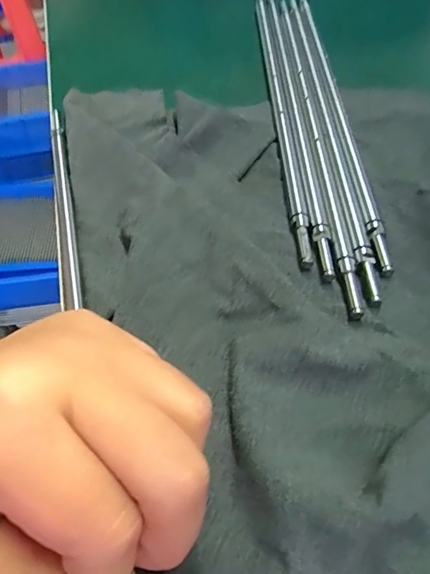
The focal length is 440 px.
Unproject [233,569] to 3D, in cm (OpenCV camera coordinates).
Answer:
(0.5, 7.8, 11.7)

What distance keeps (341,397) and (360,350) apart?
0.019 meters

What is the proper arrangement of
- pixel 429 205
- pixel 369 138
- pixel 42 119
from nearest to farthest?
1. pixel 429 205
2. pixel 369 138
3. pixel 42 119

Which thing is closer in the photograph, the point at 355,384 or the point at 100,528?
the point at 100,528

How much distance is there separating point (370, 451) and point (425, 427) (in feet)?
0.061

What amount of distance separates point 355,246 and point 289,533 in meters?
0.121

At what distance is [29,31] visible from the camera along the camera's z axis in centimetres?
118.0

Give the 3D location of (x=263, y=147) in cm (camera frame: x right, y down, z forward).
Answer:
(2.6, -7.4, 23.8)

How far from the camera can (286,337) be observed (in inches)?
6.08

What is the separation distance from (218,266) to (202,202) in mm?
38

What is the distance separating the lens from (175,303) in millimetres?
176

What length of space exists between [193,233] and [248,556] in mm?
124

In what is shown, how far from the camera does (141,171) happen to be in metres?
0.209

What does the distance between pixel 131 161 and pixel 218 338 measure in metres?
0.101

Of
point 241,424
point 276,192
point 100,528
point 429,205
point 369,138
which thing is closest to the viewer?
point 100,528

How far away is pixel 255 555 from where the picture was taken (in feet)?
0.391

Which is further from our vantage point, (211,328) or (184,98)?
(184,98)

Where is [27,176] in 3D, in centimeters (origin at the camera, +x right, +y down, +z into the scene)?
(-49.2, -28.8, 114.4)

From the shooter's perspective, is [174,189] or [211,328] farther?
[174,189]

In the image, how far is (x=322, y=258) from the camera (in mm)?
187

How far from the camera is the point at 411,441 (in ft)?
0.438

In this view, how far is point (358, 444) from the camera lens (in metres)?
0.143

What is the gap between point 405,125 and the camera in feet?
0.836
